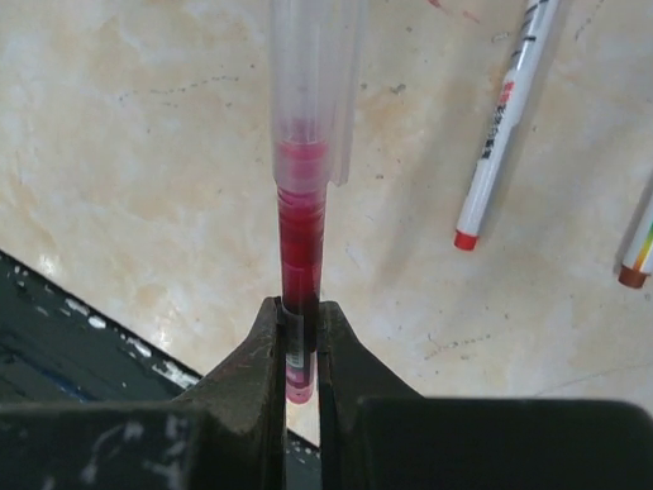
Q1. Find the distance between the spot at (368,10) and the camera. Measure in centimetres. Answer in a sentence.
A1. The depth is 19.9 cm.

Q2. What is the Euclidean distance between the spot at (310,201) and the spot at (392,458) (centimetres)? Tell me briefly.
A2. 7.6 cm

Q3. What is the distance between the camera and the spot at (194,286) (centimetres)? Answer in a sentence.
A3. The spot at (194,286) sits about 26.7 cm away.

Q4. For the spot at (310,201) and the spot at (544,27), whose distance to the camera is larger? Tell me briefly.
A4. Farther: the spot at (544,27)

Q5. Of the spot at (392,458) and the spot at (15,250), is the latter farther from the camera? Yes or no?
A5. Yes.

Q6. how far apart the spot at (544,27) and the spot at (194,286)
Measure in centimetres. Tell me briefly.
A6. Roughly 20.2 cm.

Q7. The spot at (380,113) is how far from the camera (centimetres)? Answer in a sentence.
A7. The depth is 20.9 cm.

